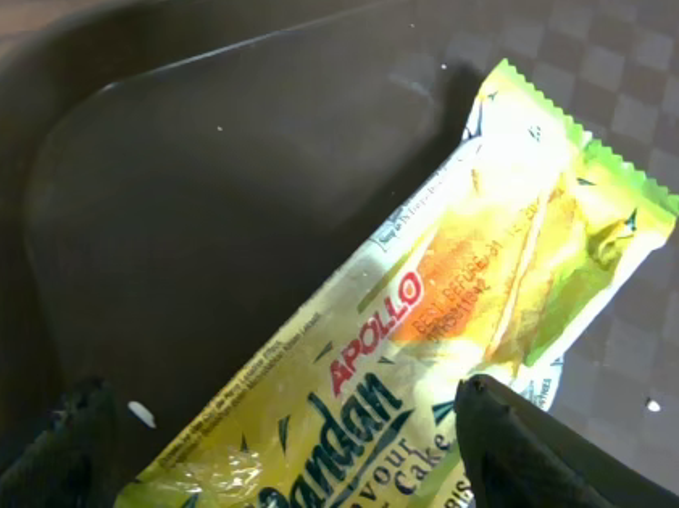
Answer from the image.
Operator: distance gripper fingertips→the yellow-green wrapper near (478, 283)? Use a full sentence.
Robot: Distance from the claw tips to the yellow-green wrapper near (478, 283) is estimated at 49 mm.
